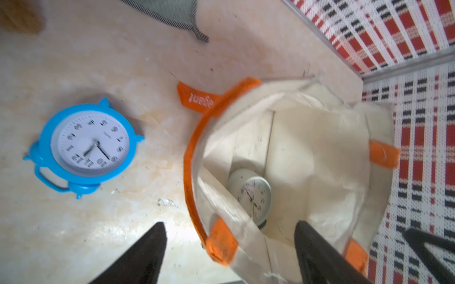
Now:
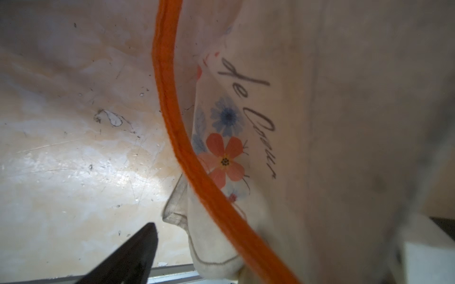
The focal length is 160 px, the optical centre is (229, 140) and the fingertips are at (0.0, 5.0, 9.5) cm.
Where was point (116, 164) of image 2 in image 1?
[168, 224]
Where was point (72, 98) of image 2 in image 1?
[148, 197]
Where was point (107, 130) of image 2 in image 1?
[163, 208]
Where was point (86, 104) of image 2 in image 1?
[153, 198]
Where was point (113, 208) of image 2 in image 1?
[170, 250]
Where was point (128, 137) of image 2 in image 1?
[172, 208]
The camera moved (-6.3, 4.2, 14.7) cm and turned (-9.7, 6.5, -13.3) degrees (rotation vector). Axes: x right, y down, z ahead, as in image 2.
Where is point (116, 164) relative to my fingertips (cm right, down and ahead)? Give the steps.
Match in image 1: (168, 224)
Lens distortion: small, but non-square pixels can throw off triangulation
Estimated depth ≈ 16.0 cm
Right of the camera = (x - centre x) × depth / focal length = (116 - 229) × 16.0 / 160 = -11.3 cm
Down from the camera = (y - centre y) × depth / focal length = (164 - 140) × 16.0 / 160 = 2.4 cm
From the fingertips = (right, down, depth) - fingertips = (-11.3, 2.4, 16.0) - (0.0, 5.0, 9.5) = (-11.3, -2.6, 6.5) cm
Between the fingers? no
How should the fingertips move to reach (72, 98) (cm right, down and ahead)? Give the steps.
Match in image 1: (148, 197)
Lens distortion: small, but non-square pixels can throw off triangulation
Estimated depth ≈ 13.1 cm
Right of the camera ≈ -12.9 cm
Down from the camera ≈ -3.2 cm
From the fingertips = (right, down, depth) - fingertips = (-12.9, -3.2, 13.1) - (0.0, 5.0, 9.5) = (-12.9, -8.2, 3.6) cm
Between the fingers? no
